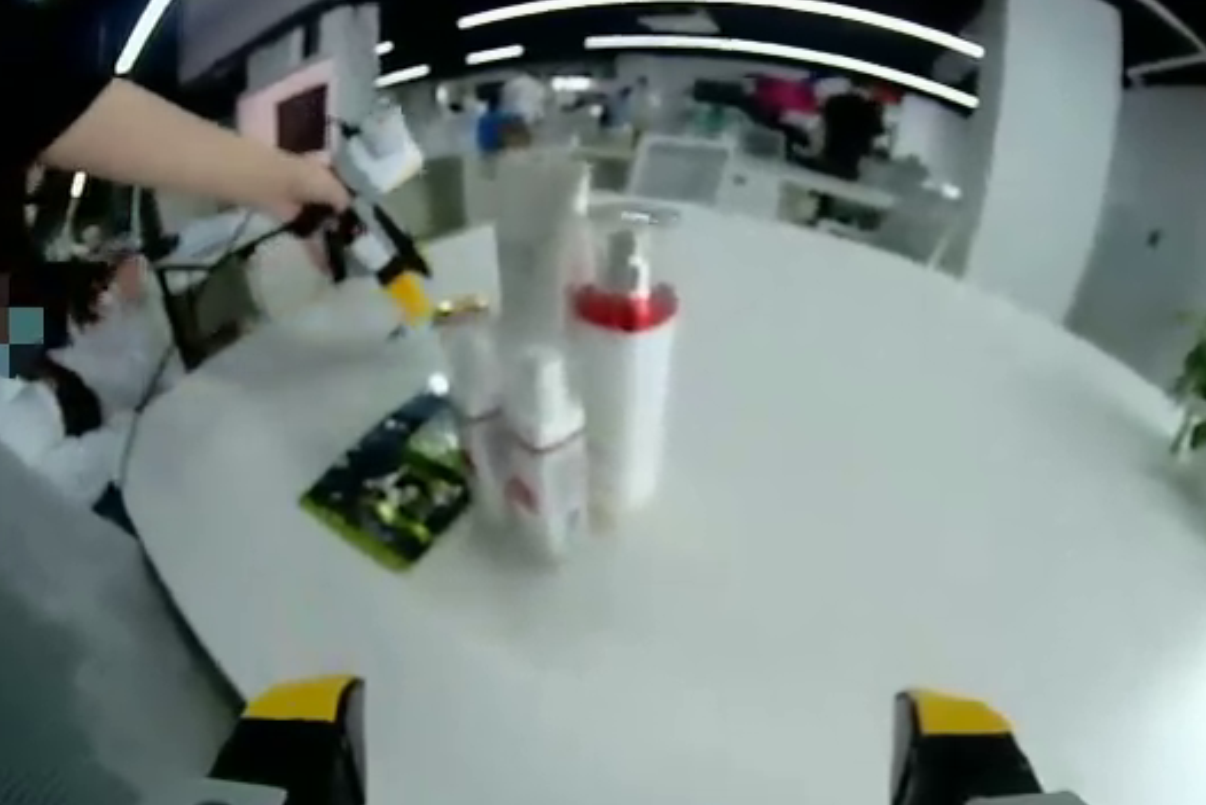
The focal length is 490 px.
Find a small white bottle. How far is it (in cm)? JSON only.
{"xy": [542, 411], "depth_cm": 18.9}
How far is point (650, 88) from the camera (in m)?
3.413
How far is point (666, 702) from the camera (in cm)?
19.3
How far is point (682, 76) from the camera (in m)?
3.300
